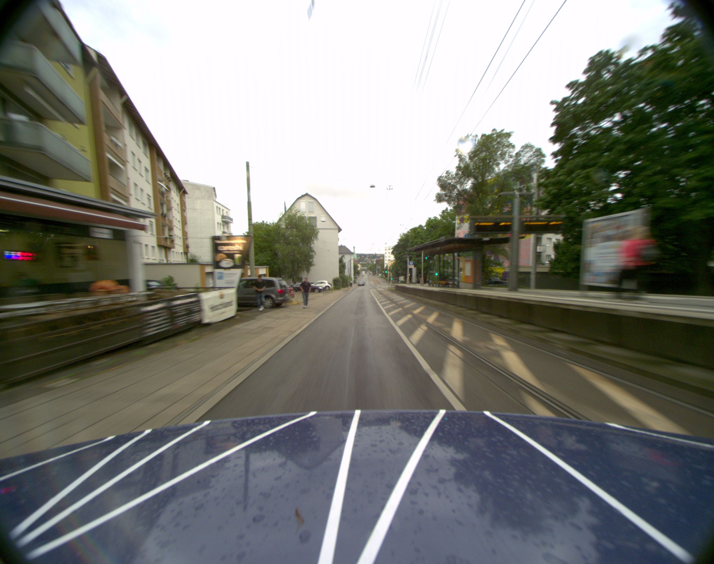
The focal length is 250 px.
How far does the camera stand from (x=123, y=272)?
8.65 metres

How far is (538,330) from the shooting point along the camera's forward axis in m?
7.14

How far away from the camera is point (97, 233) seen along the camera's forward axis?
7.61 meters

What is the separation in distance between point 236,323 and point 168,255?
3349 cm

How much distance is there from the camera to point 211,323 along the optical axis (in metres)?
7.73

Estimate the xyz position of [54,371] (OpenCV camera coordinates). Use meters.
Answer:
(-4.98, 1.42, 4.11)

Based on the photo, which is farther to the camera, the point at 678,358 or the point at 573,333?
the point at 573,333

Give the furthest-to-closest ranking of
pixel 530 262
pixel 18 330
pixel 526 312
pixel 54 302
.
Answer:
pixel 530 262
pixel 526 312
pixel 54 302
pixel 18 330

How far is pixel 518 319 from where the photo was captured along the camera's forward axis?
7.27 metres

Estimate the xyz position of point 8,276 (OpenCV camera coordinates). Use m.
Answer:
(-11.98, -0.28, 8.59)

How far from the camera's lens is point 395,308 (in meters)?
21.2

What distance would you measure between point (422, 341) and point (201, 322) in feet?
22.9

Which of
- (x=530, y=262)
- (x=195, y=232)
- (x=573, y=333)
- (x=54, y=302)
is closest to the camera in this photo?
(x=573, y=333)

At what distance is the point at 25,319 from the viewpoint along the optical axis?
5970 millimetres

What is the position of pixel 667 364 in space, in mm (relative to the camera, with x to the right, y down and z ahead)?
(5057, 1306, 4105)

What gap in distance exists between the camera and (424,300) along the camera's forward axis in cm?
1777

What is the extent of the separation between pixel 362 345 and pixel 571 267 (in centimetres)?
2008

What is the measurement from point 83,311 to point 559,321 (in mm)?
12078

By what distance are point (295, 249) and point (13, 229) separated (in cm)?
3122

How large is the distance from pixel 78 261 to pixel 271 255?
100 feet

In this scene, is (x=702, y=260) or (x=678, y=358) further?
(x=702, y=260)

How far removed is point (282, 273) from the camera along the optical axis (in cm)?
3963
